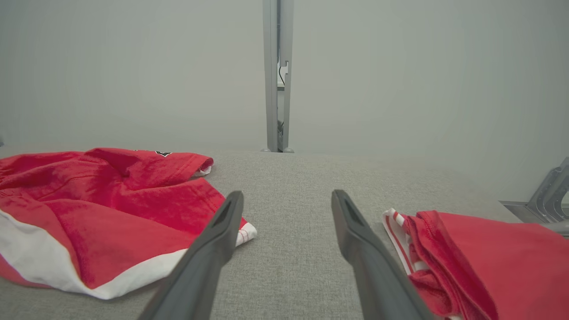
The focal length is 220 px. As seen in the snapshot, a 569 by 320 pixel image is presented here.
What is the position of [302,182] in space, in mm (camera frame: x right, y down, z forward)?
(26, 6, 319)

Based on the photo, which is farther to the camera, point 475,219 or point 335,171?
point 335,171

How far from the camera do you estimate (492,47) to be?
53.7 cm

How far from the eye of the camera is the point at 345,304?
0.549 feet

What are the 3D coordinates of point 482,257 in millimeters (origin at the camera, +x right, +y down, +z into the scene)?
(164, 66, 176)

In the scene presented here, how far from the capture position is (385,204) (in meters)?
0.277

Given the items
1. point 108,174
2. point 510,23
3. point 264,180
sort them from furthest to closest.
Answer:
point 510,23 > point 264,180 > point 108,174

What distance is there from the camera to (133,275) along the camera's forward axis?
0.169 meters

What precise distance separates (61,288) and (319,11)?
0.681m

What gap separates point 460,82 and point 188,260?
784mm

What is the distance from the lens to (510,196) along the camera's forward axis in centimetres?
74.8

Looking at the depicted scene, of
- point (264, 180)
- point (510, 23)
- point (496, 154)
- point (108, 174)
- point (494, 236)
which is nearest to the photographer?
point (494, 236)

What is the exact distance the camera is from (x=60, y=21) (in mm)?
546

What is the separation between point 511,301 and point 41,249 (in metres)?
0.369

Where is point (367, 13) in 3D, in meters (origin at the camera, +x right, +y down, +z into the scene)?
(0.204, -0.407, 0.530)

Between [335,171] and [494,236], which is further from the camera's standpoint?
[335,171]

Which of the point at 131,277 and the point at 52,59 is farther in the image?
the point at 52,59

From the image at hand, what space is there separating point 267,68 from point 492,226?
0.583 m

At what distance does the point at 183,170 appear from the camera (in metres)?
0.280

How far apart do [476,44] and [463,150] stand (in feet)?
0.993

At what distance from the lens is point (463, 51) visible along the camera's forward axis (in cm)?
55.0

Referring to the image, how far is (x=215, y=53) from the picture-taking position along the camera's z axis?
0.584 meters

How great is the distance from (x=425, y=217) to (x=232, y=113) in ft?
1.930
